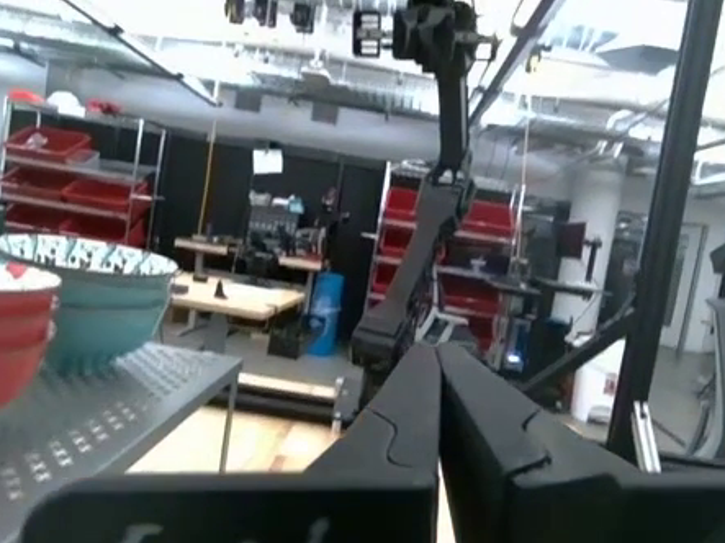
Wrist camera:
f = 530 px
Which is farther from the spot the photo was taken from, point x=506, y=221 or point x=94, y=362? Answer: Point x=506, y=221
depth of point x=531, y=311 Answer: Approximately 4.49 m
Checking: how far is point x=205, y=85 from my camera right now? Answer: Approximately 4.94 m
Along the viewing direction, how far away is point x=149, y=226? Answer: Approximately 4.99 m
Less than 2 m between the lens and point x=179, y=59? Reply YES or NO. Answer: NO
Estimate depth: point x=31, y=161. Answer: Approximately 5.05 m
